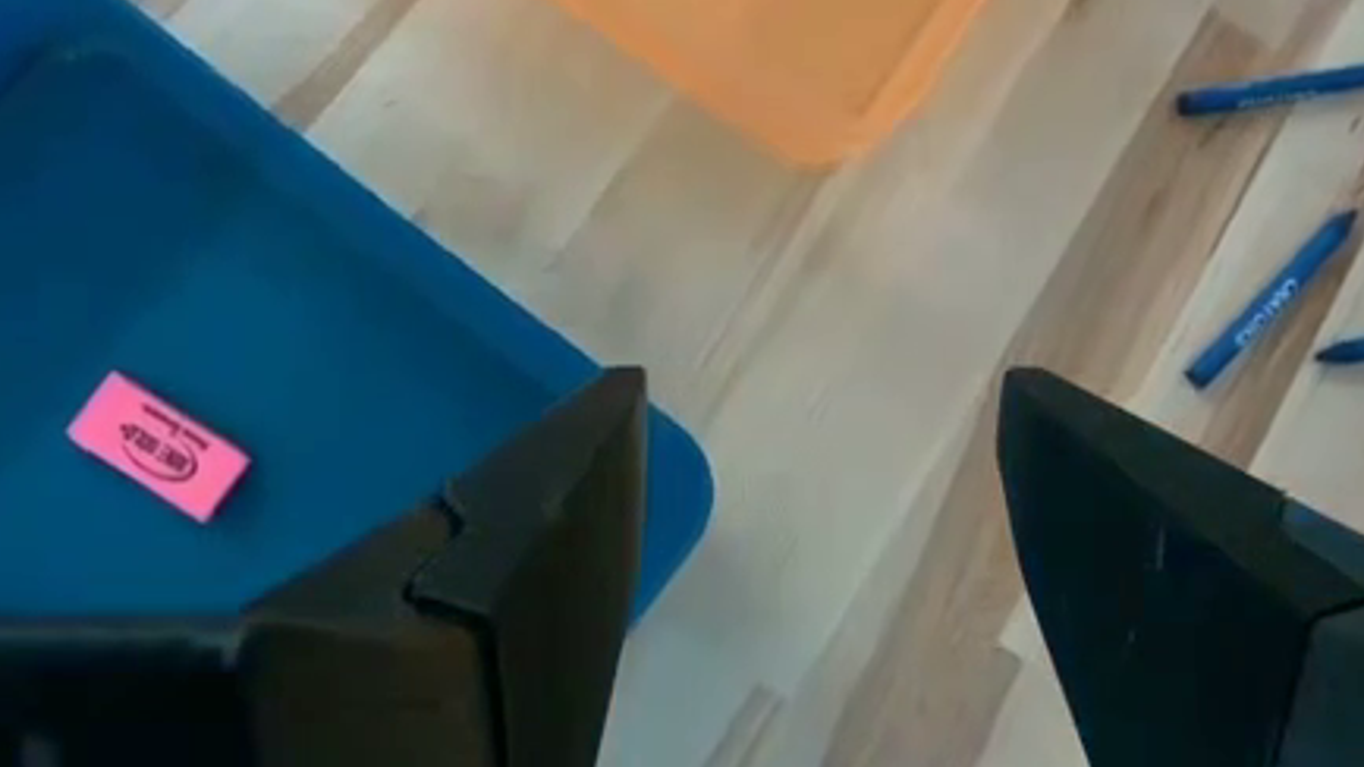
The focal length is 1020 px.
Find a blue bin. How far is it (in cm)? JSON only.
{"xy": [39, 218], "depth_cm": 30.5}
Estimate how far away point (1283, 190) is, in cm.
35.5
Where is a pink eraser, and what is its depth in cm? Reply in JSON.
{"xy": [130, 425], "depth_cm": 28.8}
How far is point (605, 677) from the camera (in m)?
0.085
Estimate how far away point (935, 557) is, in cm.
31.3
